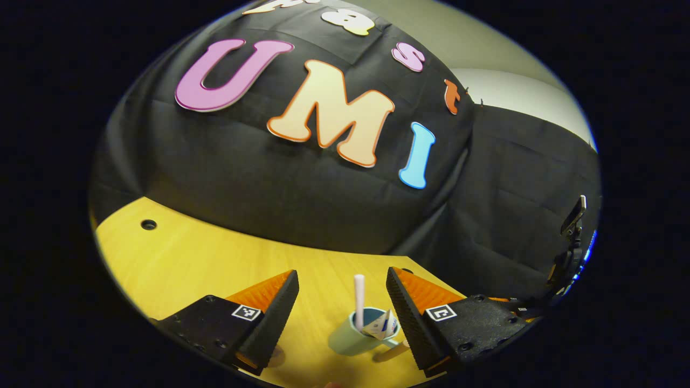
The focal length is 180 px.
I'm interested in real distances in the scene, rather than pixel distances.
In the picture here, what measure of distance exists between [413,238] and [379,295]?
0.44 metres

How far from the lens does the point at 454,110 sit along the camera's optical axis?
63.2 centimetres

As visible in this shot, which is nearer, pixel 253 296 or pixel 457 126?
pixel 253 296

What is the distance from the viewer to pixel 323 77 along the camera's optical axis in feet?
1.22

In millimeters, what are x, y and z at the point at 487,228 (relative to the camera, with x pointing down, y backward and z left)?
(155, -592, -658)

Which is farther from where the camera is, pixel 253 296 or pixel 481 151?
pixel 481 151

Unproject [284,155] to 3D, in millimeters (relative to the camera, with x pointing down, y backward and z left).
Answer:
(-128, -417, 157)

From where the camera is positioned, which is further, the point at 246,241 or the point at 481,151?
the point at 481,151

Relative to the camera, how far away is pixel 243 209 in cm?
41.6

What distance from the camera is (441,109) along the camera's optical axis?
1.965 feet

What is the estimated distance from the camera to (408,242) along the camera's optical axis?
75.6 cm

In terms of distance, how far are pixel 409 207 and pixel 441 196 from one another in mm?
241

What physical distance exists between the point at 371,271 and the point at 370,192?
0.31 metres

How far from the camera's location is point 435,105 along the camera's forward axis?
0.58 metres

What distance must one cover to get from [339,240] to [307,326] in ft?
1.22

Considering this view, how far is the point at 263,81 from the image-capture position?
1.014 feet

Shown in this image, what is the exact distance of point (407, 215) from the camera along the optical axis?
0.68 meters
